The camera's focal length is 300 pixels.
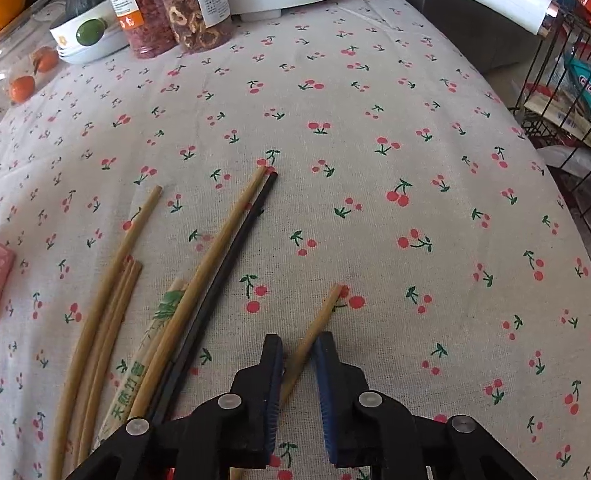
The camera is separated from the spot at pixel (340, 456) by 6 centimeters.
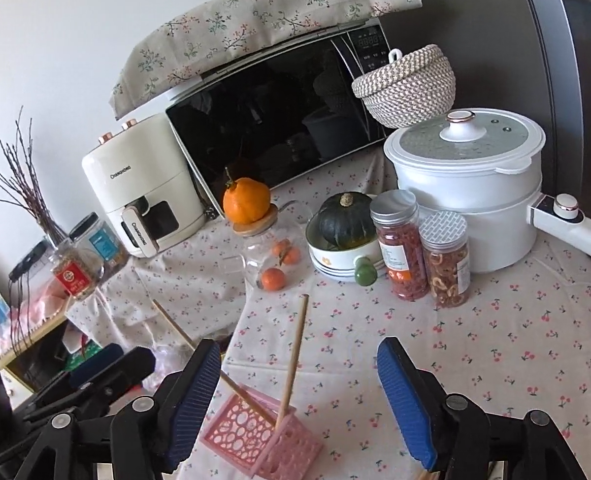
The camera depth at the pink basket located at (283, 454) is 23 centimeters.
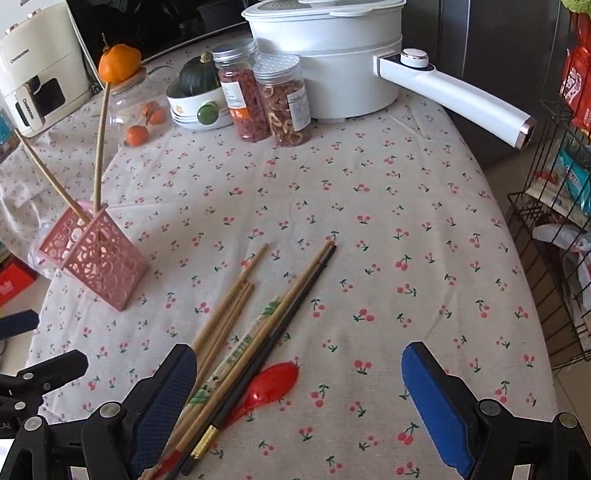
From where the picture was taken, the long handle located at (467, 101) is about 27 centimeters away.
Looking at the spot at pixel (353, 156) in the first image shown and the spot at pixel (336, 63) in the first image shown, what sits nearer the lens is the spot at pixel (353, 156) in the first image shown.
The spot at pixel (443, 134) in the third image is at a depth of 38 centimeters.
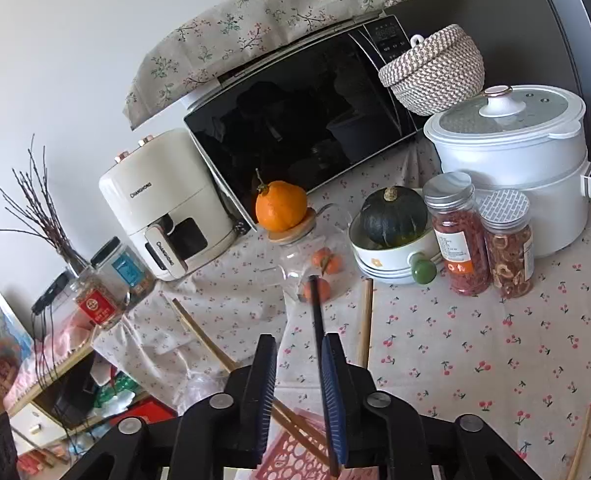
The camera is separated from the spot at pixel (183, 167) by 58 centimeters.
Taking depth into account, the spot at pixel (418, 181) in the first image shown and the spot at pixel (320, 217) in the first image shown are 6 centimeters apart.
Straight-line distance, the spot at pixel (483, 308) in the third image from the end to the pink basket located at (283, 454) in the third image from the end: 30 centimeters.
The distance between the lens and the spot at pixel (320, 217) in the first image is 15 centimeters.
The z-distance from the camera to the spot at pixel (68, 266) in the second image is 60 centimeters.
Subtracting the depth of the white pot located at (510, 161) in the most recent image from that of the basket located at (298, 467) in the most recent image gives -5 centimeters.
